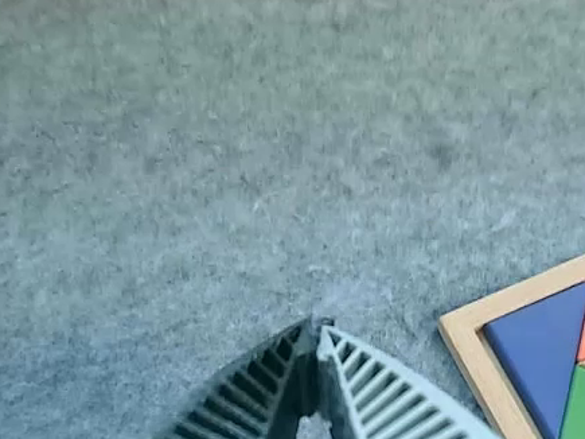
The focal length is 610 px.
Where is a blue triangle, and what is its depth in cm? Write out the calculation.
Pixel: (534, 341)
Opposite edges: (492, 348), (574, 364)
Apparent span = √((574 − 492)² + (364 − 348)²) = 84 px
Real span ≈ 3.0 cm
Depth = focal length × real span ÷ apparent span = 610 × 3.0 ÷ 84 = 21.8 cm
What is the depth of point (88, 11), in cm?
30.9
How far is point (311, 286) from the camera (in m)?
0.24
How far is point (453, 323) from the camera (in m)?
0.23
